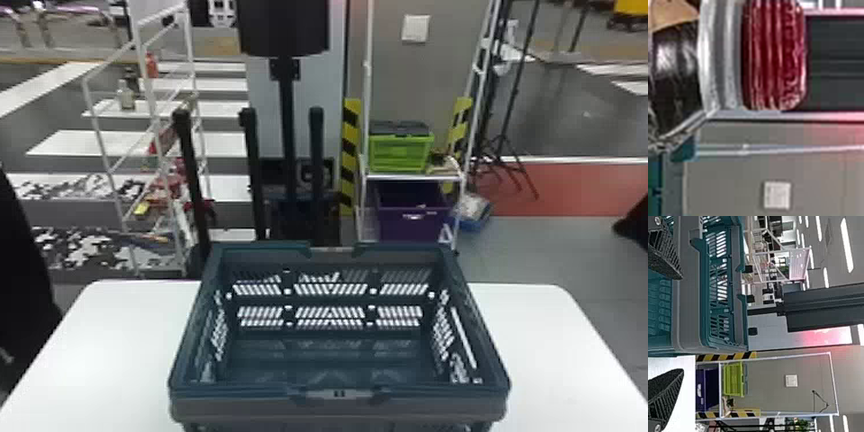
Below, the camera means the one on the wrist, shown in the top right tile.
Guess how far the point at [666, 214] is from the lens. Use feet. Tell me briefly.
It's roughly 2 ft from the lens.

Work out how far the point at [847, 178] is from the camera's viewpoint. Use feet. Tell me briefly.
Looks like 8 ft.

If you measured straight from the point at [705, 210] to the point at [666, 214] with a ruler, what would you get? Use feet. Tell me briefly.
Around 6 ft, point to point.

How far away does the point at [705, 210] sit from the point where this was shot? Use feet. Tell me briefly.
It's roughly 8 ft from the lens.

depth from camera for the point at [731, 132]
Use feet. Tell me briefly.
It's roughly 8 ft from the lens.

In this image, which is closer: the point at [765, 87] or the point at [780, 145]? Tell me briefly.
The point at [765, 87] is closest.

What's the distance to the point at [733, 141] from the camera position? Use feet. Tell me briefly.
Depth: 8 ft.

